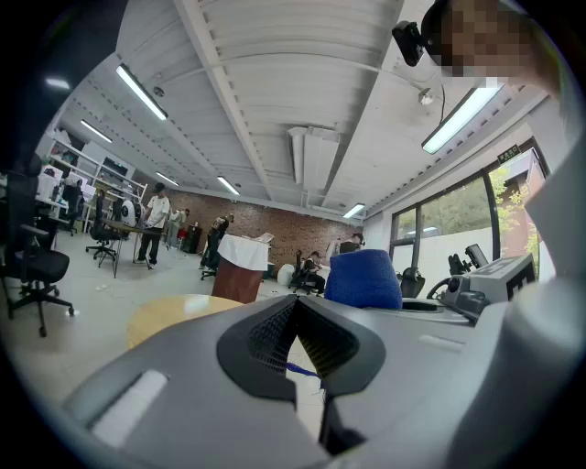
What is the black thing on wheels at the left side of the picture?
It is a black office chair.
If I'm looking through this camera, how far away is the surface at (384, 222)? Reply in plain English.
Looks like 3.3 meters.
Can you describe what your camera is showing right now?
My gripper is in the foreground of a wide fisheye view of a workshop-like office with desks, chairs, several people, a brick wall and large windows.
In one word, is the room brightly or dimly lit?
Brightly
Depth of the surface at (279, 227) from the viewer? Reply in plain English.
4.5 meters, roughly.
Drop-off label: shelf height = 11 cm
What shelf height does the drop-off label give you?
The label gives a shelf height of 11 cm.
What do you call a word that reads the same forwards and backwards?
It is called a palindrome.
How do the spot at (363, 278) and the surface at (407, 208) compare, which is closer to the camera? Reply in plain English.
the spot at (363, 278)
